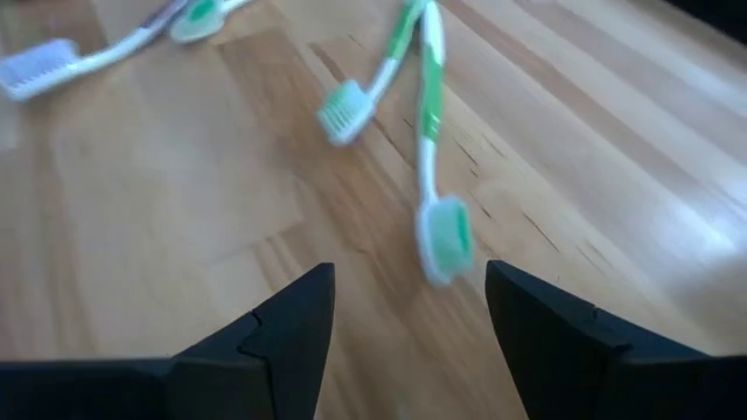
> how far is the green toothbrush located at [441, 223] in front of gripper along the direction its pointing
In mm, please. Reply in plain English.
The green toothbrush located at [441, 223] lies ahead of the gripper tips, along the gripper axis, by 22 mm.
> Need the left-right offset of the green toothbrush located at [441, 223] wrt the fingertips. In mm, please. Reply in plain English.
The lateral shift required before the jaws line up with the green toothbrush located at [441, 223] is 10 mm right.
